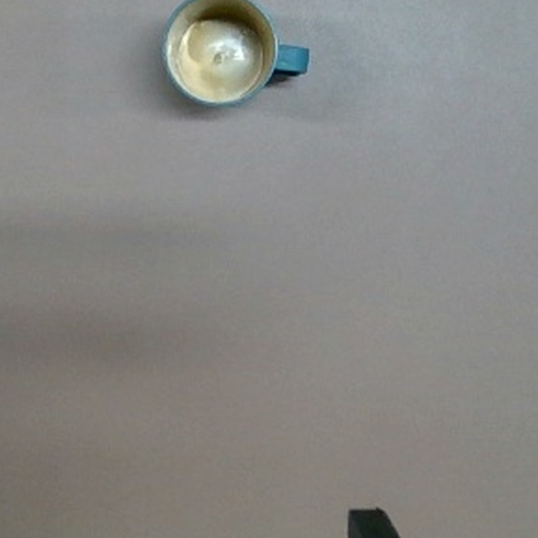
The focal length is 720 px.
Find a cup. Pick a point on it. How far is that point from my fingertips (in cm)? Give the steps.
Where the fingertips would meet: at (139, 522), depth ≈ 16.4 cm
Cup: at (222, 51), depth ≈ 59.4 cm
Ahead = object depth - fingertip depth = 59.4 - 16.4 = 43.0 cm
Right of the fingertips ≈ 4.0 cm
Down from the fingertips ≈ -23.2 cm
Total distance = sqrt(ahead^2 + right^2 + down^2) = sqrt(43.0^2 + 4.0^2 + (-23.2)^2) = 49.0 cm
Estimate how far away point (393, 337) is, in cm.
65.1
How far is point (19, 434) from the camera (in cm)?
69.0
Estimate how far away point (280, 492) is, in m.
0.69
